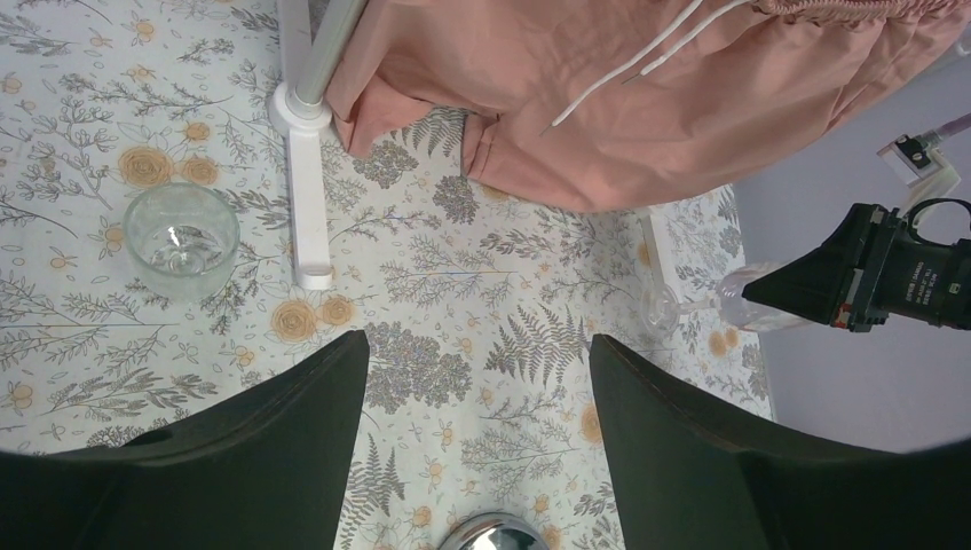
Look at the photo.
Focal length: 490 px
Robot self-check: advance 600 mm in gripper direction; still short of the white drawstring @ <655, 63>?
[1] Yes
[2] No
2
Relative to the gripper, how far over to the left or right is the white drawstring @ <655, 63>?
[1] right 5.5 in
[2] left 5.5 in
1
